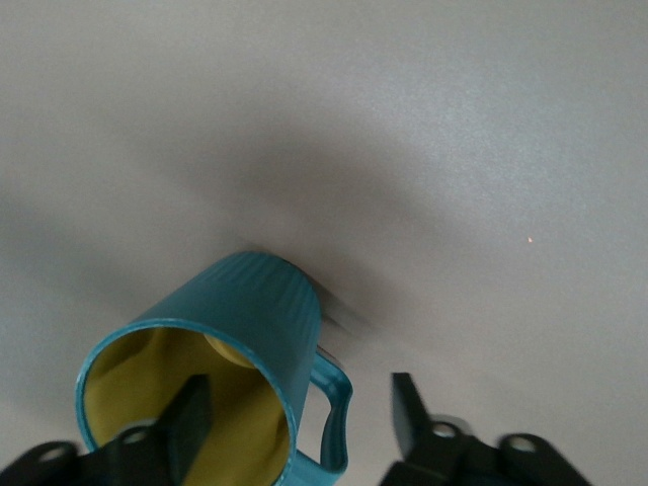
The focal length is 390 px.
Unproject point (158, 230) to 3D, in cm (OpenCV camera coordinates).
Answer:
(-9.3, -0.8, 21.5)

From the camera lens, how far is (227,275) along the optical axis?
17.5cm

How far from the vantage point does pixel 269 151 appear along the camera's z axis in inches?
7.79

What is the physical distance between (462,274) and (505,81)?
9.4cm

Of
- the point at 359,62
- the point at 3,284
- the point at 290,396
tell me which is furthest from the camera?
the point at 3,284

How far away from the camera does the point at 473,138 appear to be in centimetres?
18.5

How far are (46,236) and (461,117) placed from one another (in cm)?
23.6

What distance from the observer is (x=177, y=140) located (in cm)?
20.2

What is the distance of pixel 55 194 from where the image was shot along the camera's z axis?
217 millimetres

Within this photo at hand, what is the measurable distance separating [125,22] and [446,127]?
0.165 meters

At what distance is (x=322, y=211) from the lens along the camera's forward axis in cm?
20.2

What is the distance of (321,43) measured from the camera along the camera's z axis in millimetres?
183

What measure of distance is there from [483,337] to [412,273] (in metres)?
0.052

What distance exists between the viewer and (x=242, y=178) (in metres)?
0.203

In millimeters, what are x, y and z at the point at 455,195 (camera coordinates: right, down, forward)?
(63, -24, 193)

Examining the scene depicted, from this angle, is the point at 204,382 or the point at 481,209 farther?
the point at 481,209

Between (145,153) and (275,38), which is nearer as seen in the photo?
(275,38)

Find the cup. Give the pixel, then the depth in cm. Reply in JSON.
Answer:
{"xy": [254, 305], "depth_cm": 15.4}
